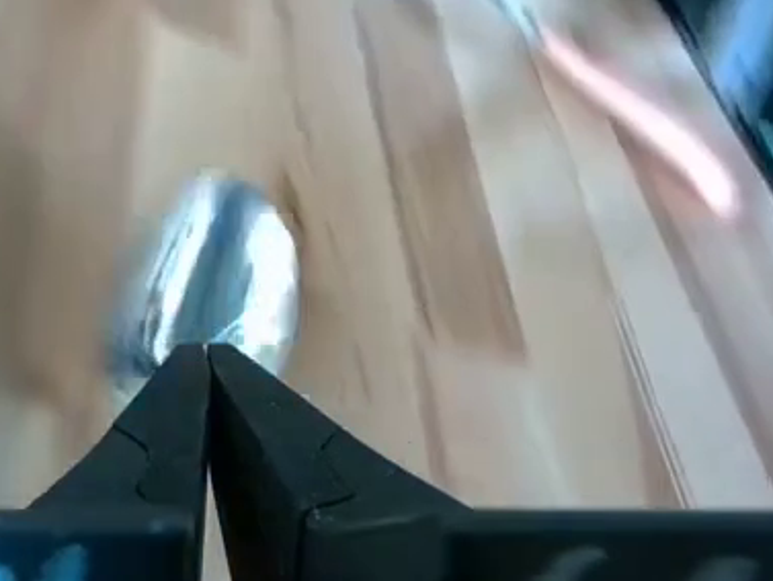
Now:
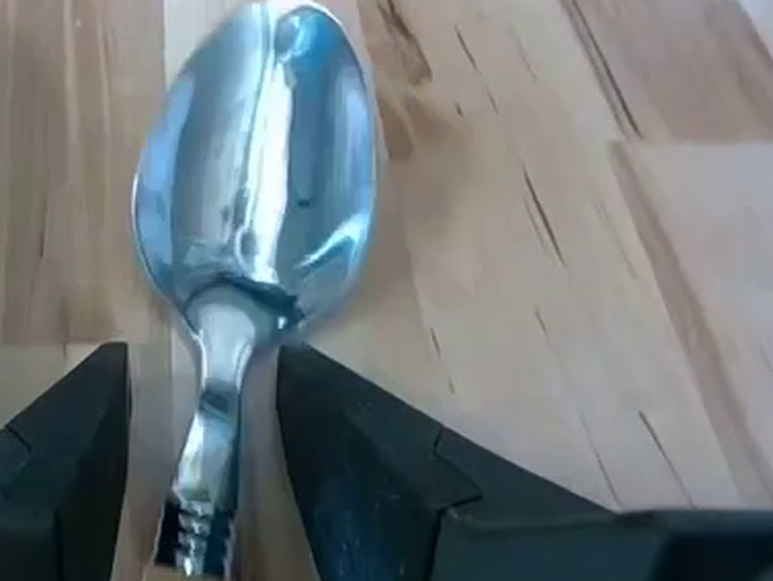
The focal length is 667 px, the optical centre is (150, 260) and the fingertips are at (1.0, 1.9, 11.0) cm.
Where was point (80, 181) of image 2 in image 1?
[54, 277]
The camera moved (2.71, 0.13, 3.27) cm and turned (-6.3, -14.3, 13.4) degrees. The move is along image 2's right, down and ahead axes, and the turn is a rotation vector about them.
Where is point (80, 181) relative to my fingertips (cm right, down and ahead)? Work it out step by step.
Same point in image 1: (54, 277)
Lens distortion: small
Corrected for the turn = (54, 277) rotated by (6.3, 14.3, -13.4) degrees = (218, 206)
Parallax in x = 218 - 80 = 138 px
Pixels from centre = 218 - 150 = 68 px
Depth = (focal length * move right - pixels from centre * move ahead) / parallax = (667 * 2.71 - 68 * 3.27) / 138 = (1807.57 - 222.36) / 138 = 1585.21 / 138 = 11.5 cm
Right of the camera = (x - centre x) * depth / focal length = (80 - 150) * 11.5 / 667 = -1.2 cm
Down from the camera = (y - centre y) * depth / focal length = (181 - 260) * 11.5 / 667 = -1.4 cm
Offset = (right, down, depth) - fingertips = (-1.2, -1.4, 11.5) - (1.0, 1.9, 11.0) = (-2.2, -3.3, 0.5) cm
Between the fingers? no
